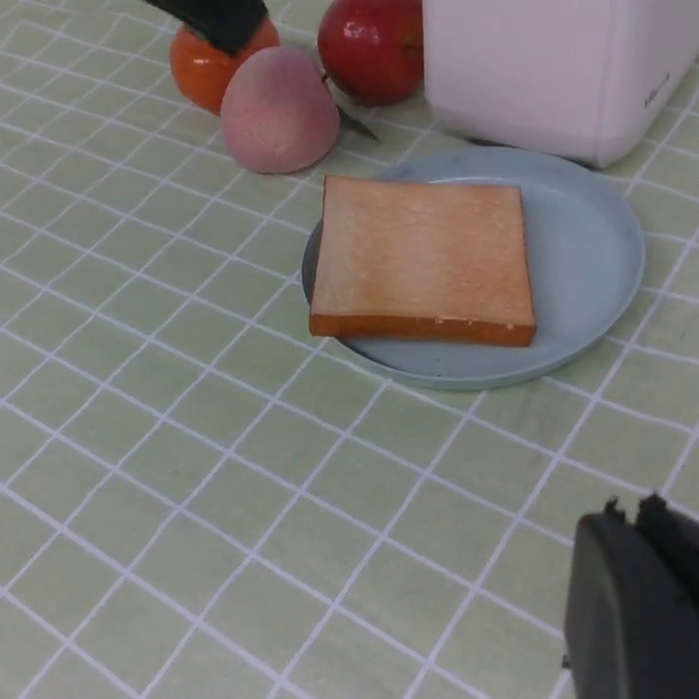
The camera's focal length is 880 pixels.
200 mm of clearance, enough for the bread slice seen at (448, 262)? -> yes
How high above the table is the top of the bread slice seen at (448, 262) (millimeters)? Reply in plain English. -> Measured up from the table, the highest point of the bread slice seen at (448, 262) is at 38 mm.
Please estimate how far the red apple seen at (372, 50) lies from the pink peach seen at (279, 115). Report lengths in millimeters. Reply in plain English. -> The direct distance between the red apple seen at (372, 50) and the pink peach seen at (279, 115) works out to 84 mm.
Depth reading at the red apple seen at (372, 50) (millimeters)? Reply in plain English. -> In camera coordinates, the red apple seen at (372, 50) has a depth of 589 mm.
